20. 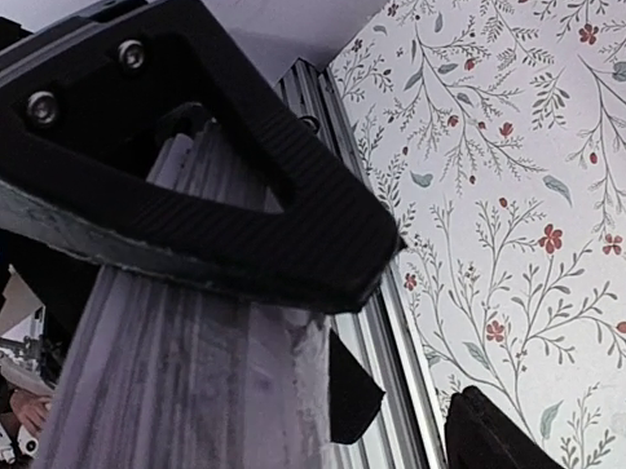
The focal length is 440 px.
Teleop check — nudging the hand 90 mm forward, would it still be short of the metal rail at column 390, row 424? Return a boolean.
True
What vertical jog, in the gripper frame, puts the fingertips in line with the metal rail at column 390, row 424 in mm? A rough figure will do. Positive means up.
-233
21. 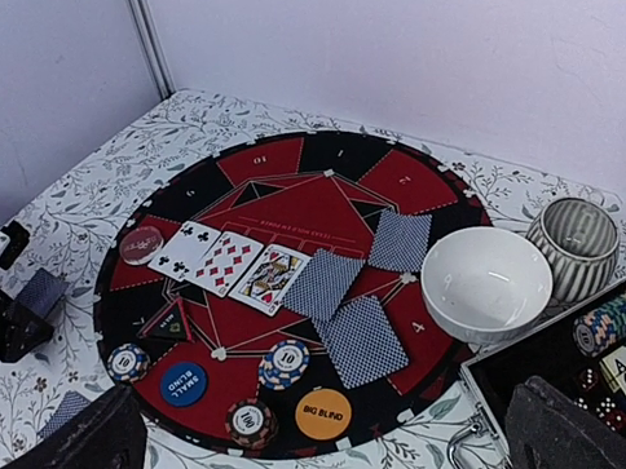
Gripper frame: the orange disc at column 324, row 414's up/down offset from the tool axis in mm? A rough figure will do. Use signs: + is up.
-236
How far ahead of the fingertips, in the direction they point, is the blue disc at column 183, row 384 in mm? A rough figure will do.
204
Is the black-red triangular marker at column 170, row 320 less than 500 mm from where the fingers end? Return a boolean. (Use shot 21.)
True
